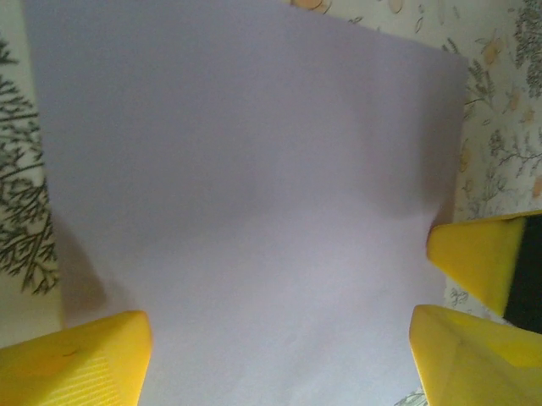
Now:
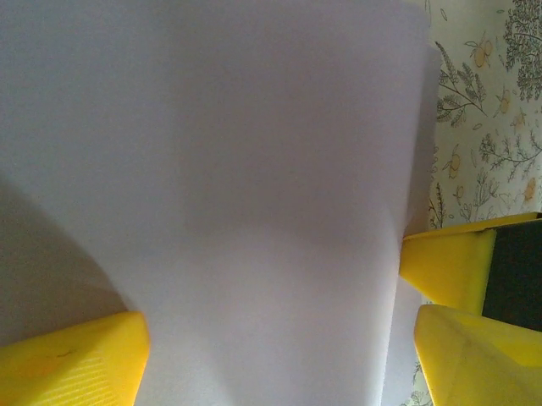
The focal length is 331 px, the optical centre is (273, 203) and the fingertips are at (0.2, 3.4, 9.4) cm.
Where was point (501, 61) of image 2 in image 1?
[511, 58]
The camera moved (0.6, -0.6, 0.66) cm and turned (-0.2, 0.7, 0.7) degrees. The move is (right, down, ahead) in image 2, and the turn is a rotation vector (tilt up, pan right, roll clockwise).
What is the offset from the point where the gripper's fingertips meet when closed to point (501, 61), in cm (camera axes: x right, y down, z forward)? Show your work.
Match in image 1: (511, 58)
Lens distortion: small
Corrected for the turn = (511, 58) rotated by (0.2, -0.7, -0.7) degrees = (504, 55)
Parallax in y = 55 − 61 = -6 px, too small to triangulate
Estimated depth ≈ 20.0 cm
Right of the camera ≈ 14.0 cm
Down from the camera ≈ -8.7 cm
Offset = (right, down, depth) − fingertips = (14.0, -8.7, 20.0) − (0.2, 3.4, 9.4) = (13.8, -12.1, 10.6) cm
Between the fingers? no
